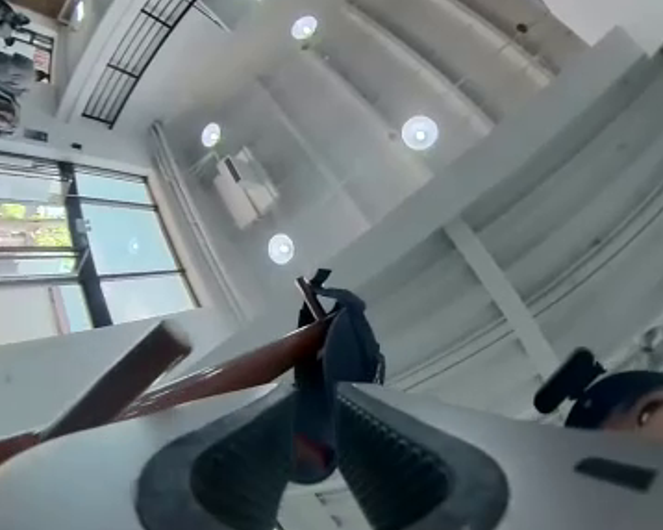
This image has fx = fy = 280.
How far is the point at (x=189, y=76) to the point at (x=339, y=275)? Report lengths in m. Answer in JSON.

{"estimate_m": 6.580}

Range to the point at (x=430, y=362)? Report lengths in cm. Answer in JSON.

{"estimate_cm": 154.5}

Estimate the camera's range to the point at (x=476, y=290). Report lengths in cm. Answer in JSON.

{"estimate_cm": 144.4}

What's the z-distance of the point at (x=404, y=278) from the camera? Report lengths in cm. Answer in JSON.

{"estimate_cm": 158.9}

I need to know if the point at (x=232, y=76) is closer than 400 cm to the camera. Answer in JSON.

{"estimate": false}

